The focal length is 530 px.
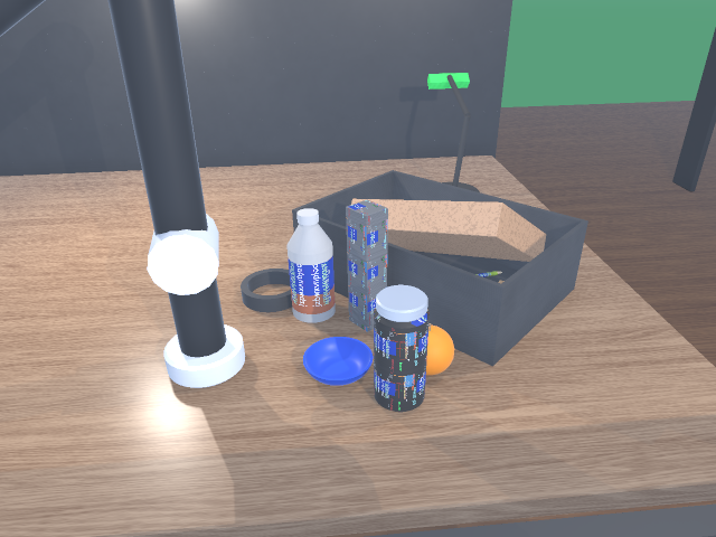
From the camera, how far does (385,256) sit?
2.408 feet

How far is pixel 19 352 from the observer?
2.427 ft

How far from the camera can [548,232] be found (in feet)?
2.79

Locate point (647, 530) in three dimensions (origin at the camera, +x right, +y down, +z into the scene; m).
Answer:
(0.172, 0.156, 0.317)

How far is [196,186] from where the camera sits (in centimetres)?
58.1

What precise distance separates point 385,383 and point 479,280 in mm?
175

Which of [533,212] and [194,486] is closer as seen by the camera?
[194,486]

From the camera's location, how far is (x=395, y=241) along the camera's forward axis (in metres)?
0.90

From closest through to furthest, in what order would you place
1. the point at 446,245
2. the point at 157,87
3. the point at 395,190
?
1. the point at 157,87
2. the point at 446,245
3. the point at 395,190

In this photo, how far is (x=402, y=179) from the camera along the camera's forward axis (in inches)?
40.05

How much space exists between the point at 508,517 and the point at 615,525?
0.23m

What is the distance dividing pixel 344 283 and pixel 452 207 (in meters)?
0.21

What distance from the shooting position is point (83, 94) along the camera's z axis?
4.388 feet

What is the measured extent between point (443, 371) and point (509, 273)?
291 millimetres

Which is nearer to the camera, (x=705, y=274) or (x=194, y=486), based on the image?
(x=194, y=486)

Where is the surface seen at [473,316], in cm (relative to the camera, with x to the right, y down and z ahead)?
(14.9, 6.1, 68.8)

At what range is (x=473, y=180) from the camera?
1326 millimetres
